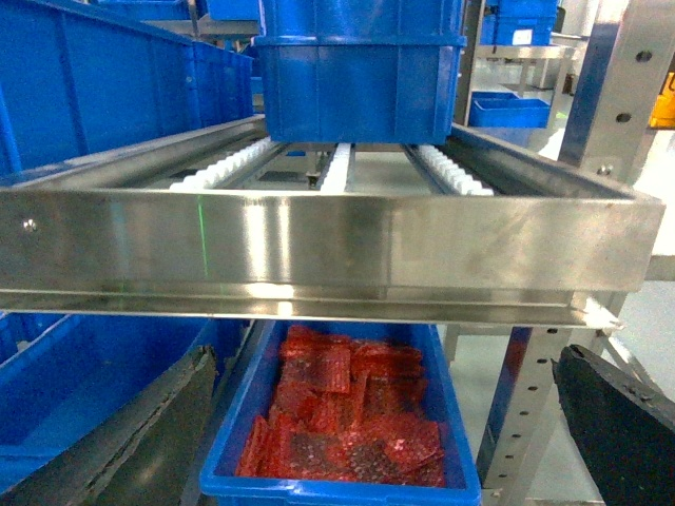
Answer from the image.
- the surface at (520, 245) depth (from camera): 0.289 metres.
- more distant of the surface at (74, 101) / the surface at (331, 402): The surface at (331, 402).
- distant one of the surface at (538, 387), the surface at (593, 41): The surface at (538, 387).
